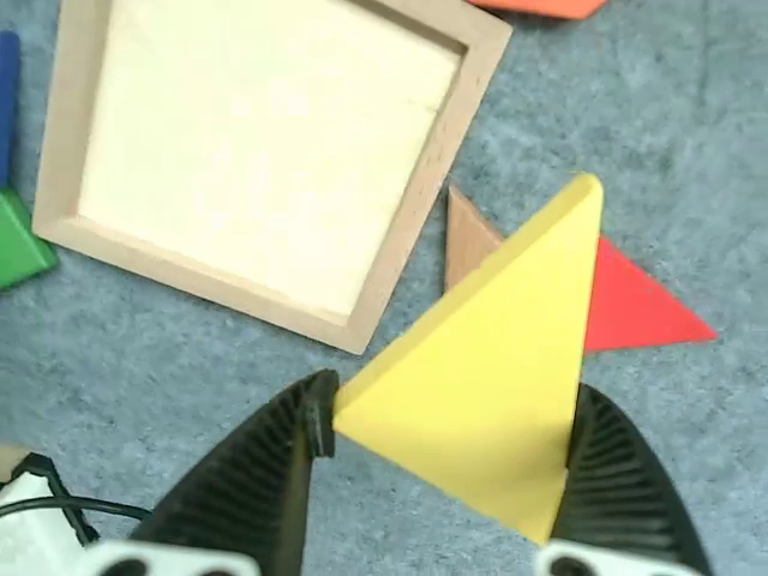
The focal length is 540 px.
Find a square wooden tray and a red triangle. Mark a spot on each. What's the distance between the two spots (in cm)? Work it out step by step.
Square wooden tray: at (413, 233), depth ~ 18.1 cm
Red triangle: at (635, 312), depth ~ 19.2 cm
Gap across the image ~ 8.3 cm
Depth gap = 19.2 - 18.1 = 1.1 cm
Straight-line distance = sqrt(gap across the image**2 + depth gap**2) = sqrt(8.3**2 + 1.1**2) = 8.4 cm
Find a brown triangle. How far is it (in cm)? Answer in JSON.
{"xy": [467, 233], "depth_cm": 18.0}
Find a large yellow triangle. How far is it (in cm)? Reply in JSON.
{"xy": [492, 396], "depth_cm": 10.6}
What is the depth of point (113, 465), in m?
0.24
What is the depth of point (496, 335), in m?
0.10
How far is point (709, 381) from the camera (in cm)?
21.3
